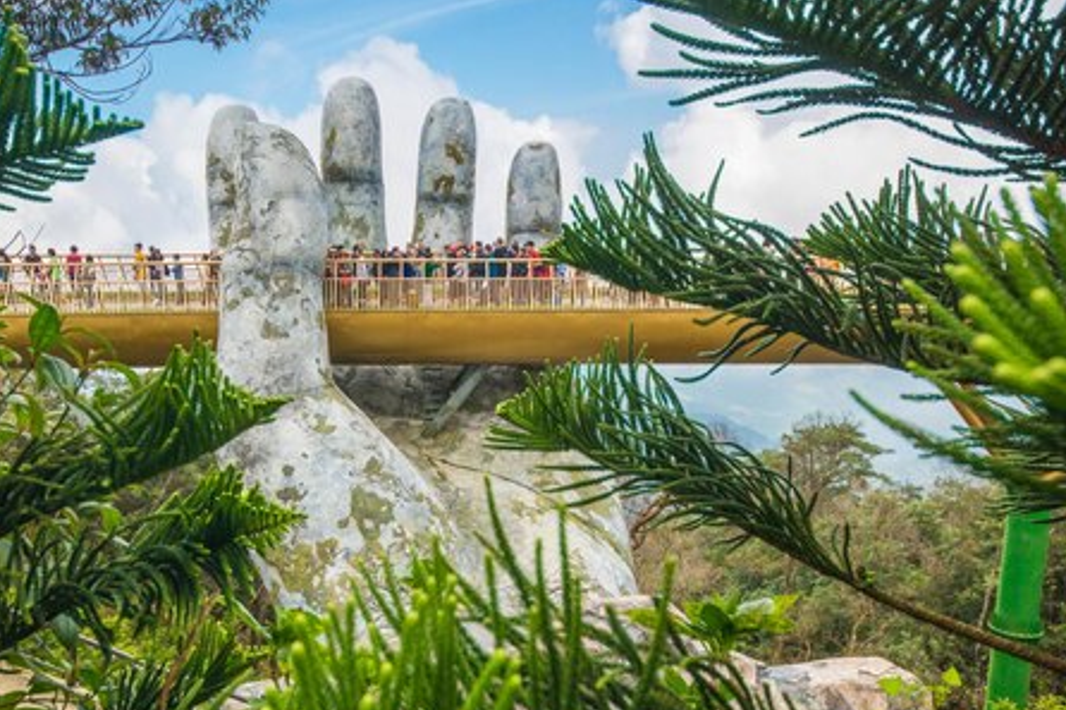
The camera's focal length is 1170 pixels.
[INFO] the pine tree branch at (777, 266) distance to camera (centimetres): 254.2
